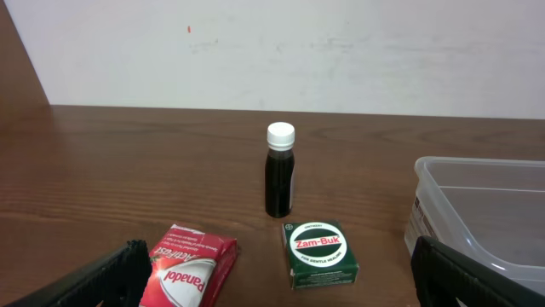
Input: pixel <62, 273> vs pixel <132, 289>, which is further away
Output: Pixel <62, 273> is further.
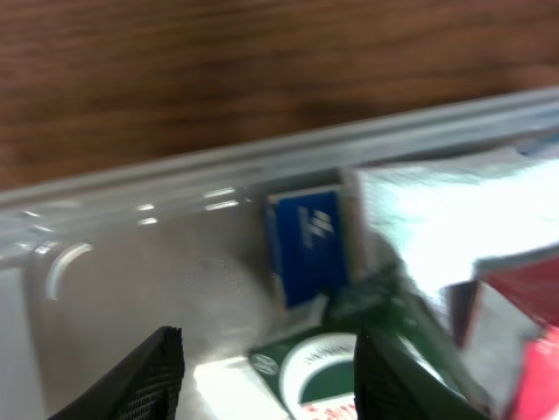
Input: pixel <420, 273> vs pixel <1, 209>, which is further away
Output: Pixel <1, 209> is further.
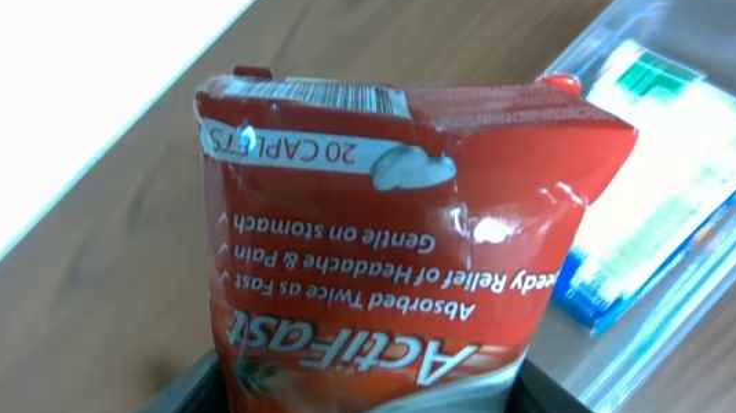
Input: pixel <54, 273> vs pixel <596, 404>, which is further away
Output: Pixel <54, 273> is further.
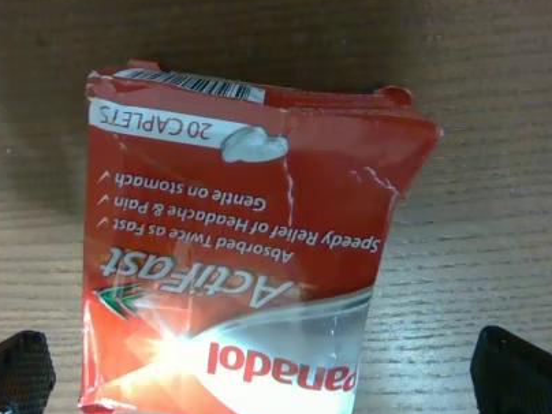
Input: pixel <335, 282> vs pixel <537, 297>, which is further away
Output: Pixel <537, 297> is further.
